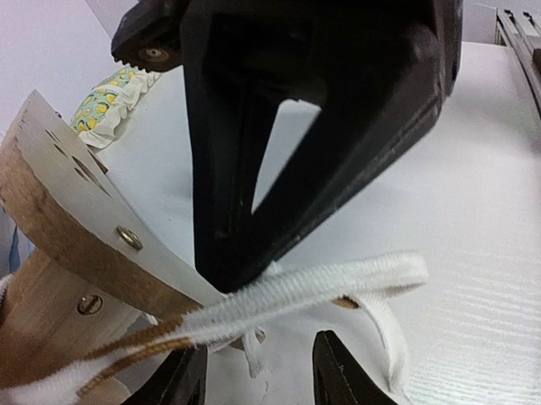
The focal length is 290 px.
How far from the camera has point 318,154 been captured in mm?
53

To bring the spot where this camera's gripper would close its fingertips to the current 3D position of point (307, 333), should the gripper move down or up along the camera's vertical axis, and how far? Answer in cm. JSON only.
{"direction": "down", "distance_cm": 2.2}

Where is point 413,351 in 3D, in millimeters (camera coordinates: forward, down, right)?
(118, 77, 76)

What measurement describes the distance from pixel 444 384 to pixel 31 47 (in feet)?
2.488

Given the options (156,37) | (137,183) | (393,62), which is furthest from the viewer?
(137,183)

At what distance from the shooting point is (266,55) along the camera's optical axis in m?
0.063

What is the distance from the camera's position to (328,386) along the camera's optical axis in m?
0.077

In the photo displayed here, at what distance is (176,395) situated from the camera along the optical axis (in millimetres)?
67

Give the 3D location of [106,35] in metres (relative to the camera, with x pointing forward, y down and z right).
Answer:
(0.551, -0.386, -0.371)

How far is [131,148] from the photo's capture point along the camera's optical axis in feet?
1.197

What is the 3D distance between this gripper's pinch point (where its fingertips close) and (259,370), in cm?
6.5

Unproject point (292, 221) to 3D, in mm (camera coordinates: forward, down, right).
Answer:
(62, 5, 6)

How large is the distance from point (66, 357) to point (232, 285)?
73 millimetres

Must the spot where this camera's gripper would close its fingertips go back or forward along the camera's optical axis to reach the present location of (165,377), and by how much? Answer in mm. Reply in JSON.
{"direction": "back", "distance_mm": 27}

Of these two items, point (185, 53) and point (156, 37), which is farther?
point (156, 37)

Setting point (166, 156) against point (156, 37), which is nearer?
point (156, 37)

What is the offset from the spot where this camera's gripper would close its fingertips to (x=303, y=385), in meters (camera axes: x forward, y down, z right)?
(0.036, 0.045, 0.022)

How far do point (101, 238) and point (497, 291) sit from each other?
0.586 ft

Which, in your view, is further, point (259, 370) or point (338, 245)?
point (338, 245)

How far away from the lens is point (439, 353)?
0.112 metres

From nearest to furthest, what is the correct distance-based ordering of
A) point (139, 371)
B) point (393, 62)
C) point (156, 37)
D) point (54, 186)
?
point (393, 62) < point (54, 186) < point (156, 37) < point (139, 371)

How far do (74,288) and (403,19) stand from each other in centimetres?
10.6

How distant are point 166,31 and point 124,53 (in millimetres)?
30

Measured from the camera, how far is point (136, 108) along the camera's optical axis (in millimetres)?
457

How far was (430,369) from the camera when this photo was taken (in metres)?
0.109

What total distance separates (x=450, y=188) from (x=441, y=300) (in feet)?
0.247

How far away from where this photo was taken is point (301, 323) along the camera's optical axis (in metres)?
0.151
